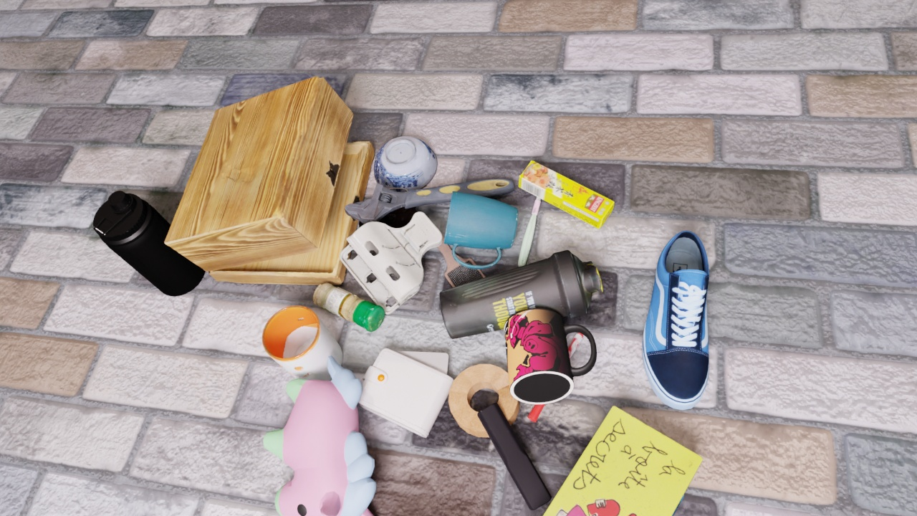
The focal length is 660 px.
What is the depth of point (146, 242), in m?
0.975
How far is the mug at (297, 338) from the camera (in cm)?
93.1
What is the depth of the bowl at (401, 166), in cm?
111.5
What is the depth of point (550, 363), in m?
0.823
